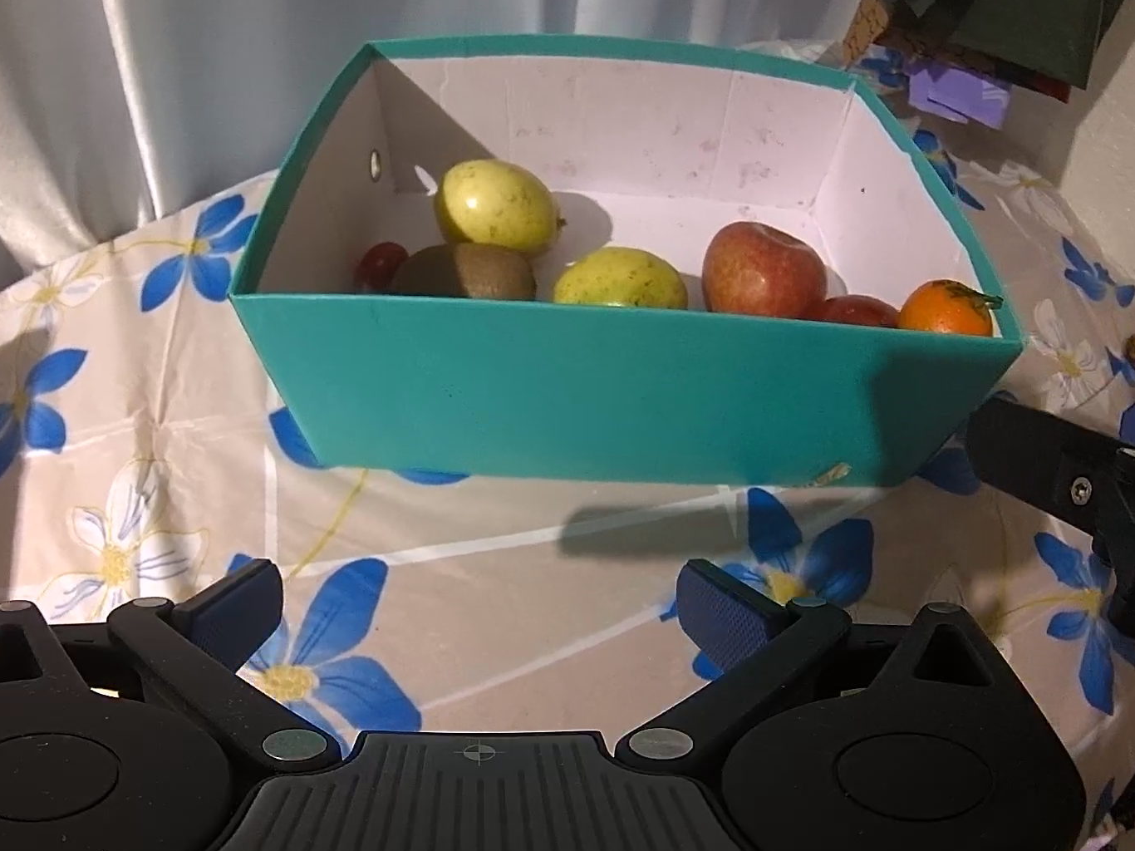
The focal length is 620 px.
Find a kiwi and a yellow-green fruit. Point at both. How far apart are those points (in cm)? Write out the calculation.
Kiwi: at (486, 272), depth ≈ 28.4 cm
Yellow-green fruit: at (611, 276), depth ≈ 25.1 cm
Difference across the image ≈ 5.2 cm
Depth difference = 28.4 - 25.1 = 3.3 cm
Straight-line distance = sqrt(difference across the image^2 + depth difference^2) = sqrt(5.2^2 + 3.3^2) = 6.2 cm
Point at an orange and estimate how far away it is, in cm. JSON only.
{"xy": [943, 306], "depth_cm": 17.6}
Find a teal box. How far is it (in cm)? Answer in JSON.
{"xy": [657, 145], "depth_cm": 33.8}
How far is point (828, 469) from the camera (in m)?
0.23
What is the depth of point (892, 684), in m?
0.06
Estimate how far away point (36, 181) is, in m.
0.32
